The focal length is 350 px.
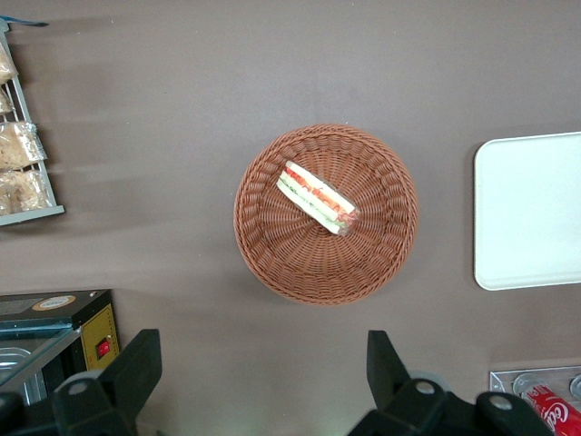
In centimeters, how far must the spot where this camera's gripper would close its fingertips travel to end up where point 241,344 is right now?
53.2

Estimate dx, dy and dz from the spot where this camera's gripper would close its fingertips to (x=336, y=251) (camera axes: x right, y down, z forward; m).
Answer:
(0.087, -0.003, 0.447)

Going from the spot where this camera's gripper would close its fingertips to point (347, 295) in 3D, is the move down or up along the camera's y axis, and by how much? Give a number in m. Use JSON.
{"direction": "down", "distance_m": 0.070}

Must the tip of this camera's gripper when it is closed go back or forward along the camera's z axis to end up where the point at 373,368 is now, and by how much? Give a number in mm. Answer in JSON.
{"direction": "back", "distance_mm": 28}

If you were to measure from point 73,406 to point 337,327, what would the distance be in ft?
1.936

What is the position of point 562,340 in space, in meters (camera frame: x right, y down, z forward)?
(0.501, 0.218, 0.652)

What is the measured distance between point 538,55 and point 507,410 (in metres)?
0.662

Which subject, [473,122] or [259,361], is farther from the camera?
[259,361]

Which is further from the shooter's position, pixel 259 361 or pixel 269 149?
pixel 259 361

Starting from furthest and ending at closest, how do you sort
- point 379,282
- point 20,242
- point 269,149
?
point 20,242 → point 379,282 → point 269,149

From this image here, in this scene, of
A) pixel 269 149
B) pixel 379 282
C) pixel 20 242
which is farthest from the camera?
pixel 20 242

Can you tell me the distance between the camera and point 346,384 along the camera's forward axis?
671mm

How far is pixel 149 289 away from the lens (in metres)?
0.640

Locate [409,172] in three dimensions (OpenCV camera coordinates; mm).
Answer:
(199, -86, 599)

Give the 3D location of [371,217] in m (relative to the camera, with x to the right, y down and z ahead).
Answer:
(0.134, -0.009, 0.600)

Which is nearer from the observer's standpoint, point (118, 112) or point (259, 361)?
point (118, 112)

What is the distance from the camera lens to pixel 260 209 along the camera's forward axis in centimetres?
59.5

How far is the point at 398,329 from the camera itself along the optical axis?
0.651 metres

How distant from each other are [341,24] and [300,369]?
1.993 ft

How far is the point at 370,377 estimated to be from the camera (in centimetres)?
13.9

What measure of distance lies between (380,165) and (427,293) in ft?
0.835

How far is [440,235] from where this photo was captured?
0.619 meters

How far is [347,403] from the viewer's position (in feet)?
2.227

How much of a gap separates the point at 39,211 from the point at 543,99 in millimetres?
845

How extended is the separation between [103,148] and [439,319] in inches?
26.34

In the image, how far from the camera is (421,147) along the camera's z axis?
592mm

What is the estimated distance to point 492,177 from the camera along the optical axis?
598 mm
